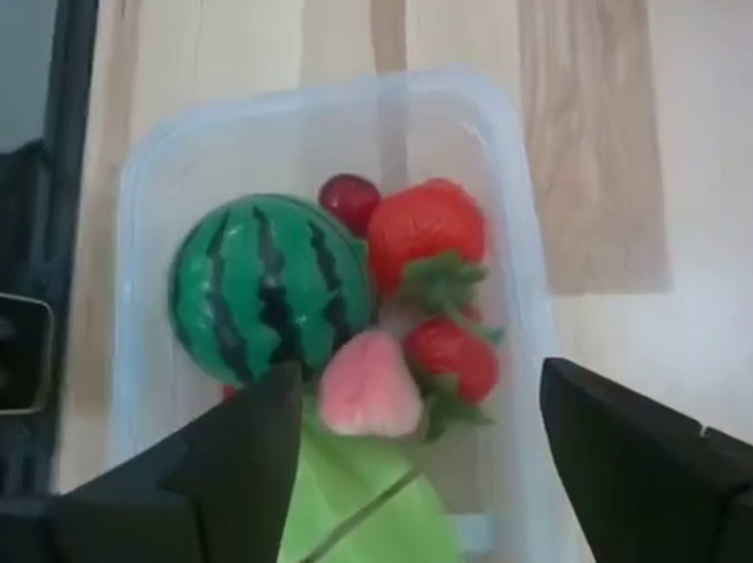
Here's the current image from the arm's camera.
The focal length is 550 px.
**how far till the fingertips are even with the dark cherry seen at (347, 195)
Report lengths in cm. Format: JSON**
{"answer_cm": 8.7}

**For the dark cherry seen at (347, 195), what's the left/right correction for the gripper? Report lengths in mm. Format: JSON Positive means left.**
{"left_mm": 19}

